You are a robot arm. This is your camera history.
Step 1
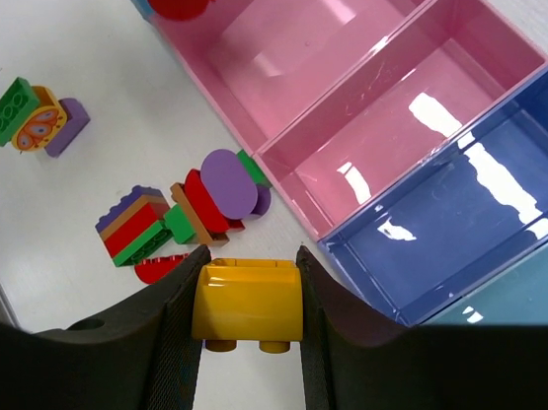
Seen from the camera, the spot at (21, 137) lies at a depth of 38.1 cm.
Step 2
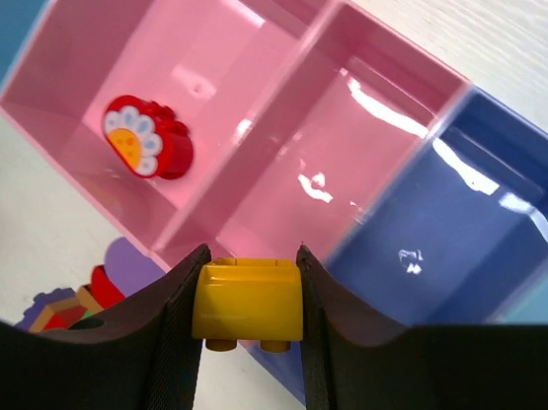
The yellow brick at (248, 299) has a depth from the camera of 10.9 cm.
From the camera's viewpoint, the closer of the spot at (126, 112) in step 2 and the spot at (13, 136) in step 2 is the spot at (126, 112) in step 2.
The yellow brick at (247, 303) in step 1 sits 10.8 cm from the camera.
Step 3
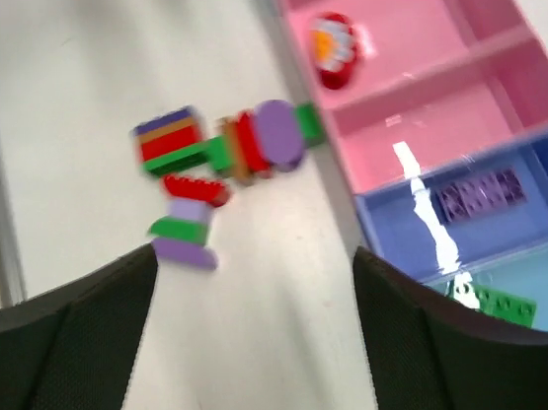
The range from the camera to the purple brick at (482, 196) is 32.3 cm.
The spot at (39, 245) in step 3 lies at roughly 41.6 cm from the camera.
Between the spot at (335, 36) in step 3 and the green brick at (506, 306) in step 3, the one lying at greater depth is the spot at (335, 36) in step 3.
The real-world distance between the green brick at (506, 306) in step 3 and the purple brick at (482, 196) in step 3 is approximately 9.1 cm.
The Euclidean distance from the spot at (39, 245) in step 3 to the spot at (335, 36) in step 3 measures 37.6 cm.
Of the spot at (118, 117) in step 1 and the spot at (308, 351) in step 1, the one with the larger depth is the spot at (118, 117) in step 1.
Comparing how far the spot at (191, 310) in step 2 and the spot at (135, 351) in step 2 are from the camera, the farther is the spot at (191, 310) in step 2.
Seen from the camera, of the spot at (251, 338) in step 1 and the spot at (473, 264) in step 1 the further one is the spot at (473, 264) in step 1.
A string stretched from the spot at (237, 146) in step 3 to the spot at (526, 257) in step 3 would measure 26.7 cm.
